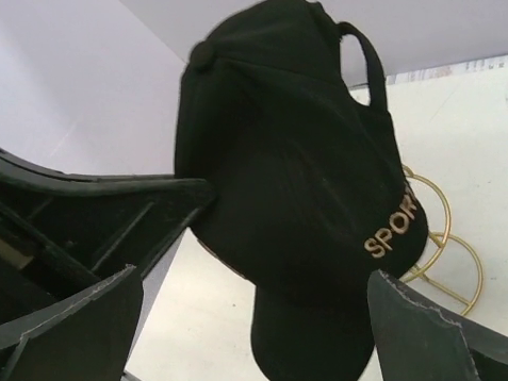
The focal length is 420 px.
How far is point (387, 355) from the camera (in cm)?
12.6
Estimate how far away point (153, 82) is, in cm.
96.4
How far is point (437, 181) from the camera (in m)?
0.655
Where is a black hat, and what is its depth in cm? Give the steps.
Location: (317, 210)
Edge pixels: (193, 230), (402, 169)
Apparent size = √((402 - 193)² + (230 - 169)²) = 218 px
True size ≈ 12.4 cm
Depth = focal length × true size / apparent size = 420 × 12.4 / 218 = 23.9 cm
